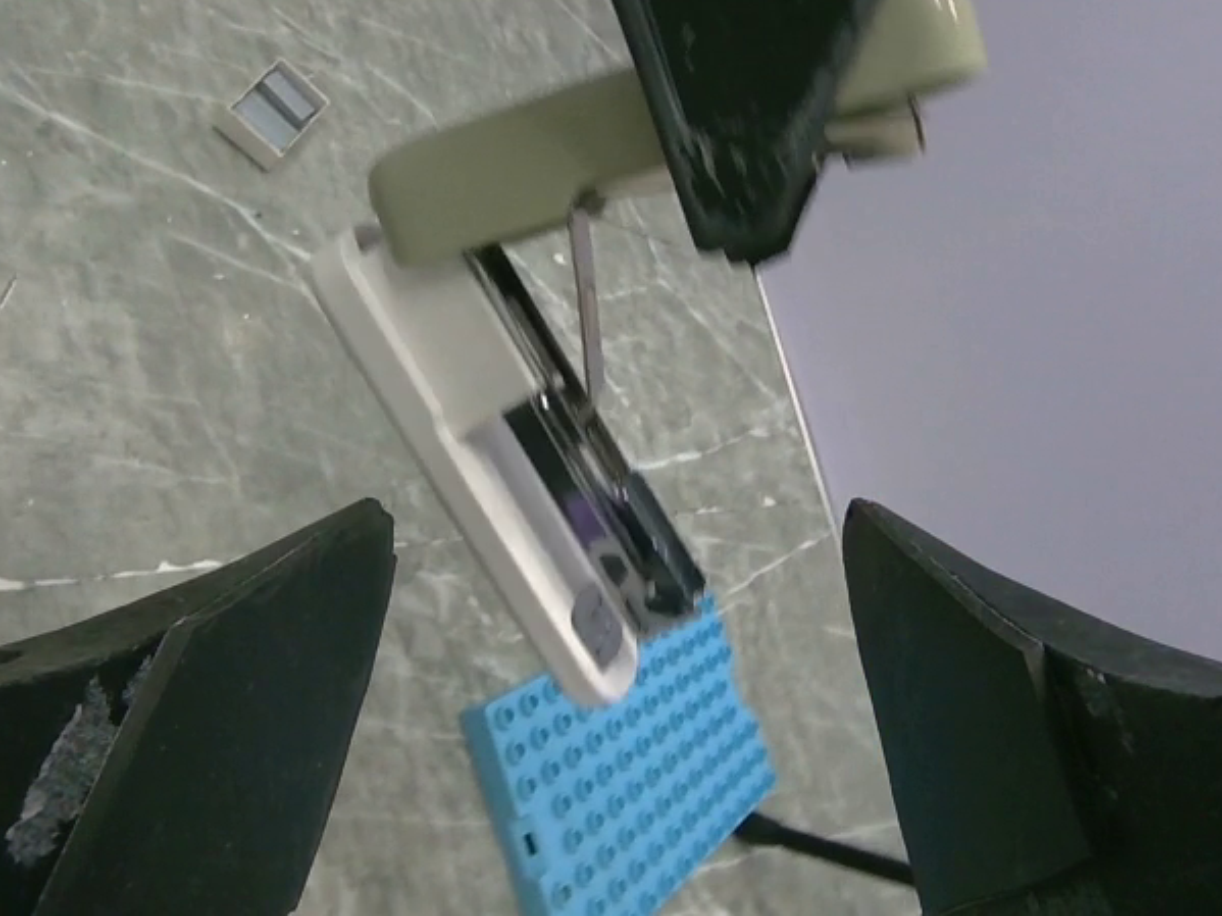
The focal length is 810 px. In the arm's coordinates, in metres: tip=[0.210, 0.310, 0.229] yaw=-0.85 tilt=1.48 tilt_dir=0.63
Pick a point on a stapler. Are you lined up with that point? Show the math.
Stapler: at (427, 302)
Going straight down, the gripper lands at: (583, 534)
Offset right in the picture: about -0.041 m
Offset up in the picture: about 0.032 m
Picture right, in the arm's axes = (cos(yaw), sin(yaw)) = (cos(-0.85), sin(-0.85)) = (0.660, -0.751)
Picture up, in the arm's axes = (-sin(yaw), cos(yaw)) = (0.751, 0.660)
Move = offset right * picture right + offset up * picture up = -0.041 * (0.660, -0.751) + 0.032 * (0.751, 0.660) = (-0.003, 0.052) m
Target = tip + move = (0.210, 0.310) + (-0.003, 0.052) = (0.207, 0.362) m
Length of the move = sqrt((-0.003)^2 + 0.052^2) = 0.052 m
Lined up (within 0.02 m)? 0.052 >= 0.02, so no
